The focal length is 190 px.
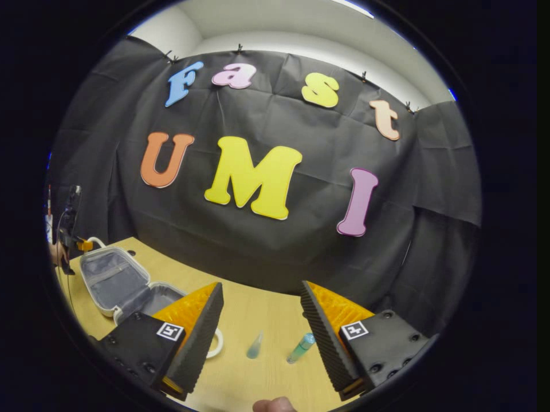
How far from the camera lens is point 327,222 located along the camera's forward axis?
0.770 metres

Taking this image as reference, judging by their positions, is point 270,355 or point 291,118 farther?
point 291,118

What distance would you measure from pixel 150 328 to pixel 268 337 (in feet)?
1.958

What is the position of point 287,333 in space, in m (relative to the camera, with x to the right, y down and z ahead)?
(0.058, 0.501, 0.516)

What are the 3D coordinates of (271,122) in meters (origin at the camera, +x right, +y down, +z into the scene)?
(-0.008, -0.419, 0.754)

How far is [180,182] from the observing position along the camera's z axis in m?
0.791

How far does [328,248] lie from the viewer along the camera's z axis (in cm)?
79.1

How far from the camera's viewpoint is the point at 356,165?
2.505ft

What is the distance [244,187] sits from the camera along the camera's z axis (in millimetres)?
778

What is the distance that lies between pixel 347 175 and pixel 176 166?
77.2 centimetres

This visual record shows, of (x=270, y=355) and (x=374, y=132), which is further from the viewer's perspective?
(x=374, y=132)

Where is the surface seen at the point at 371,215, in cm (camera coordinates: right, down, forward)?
(44.2, 3.8, 78.1)

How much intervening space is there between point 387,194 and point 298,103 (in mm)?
617

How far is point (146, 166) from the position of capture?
2.594 feet

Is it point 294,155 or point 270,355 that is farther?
point 294,155

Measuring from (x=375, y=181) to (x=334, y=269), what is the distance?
49.1 cm

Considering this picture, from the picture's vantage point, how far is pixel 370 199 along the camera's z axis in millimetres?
778

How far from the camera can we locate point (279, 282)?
817mm

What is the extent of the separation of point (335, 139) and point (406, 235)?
0.621m

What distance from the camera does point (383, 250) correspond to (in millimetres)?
787

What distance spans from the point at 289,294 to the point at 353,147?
832 millimetres
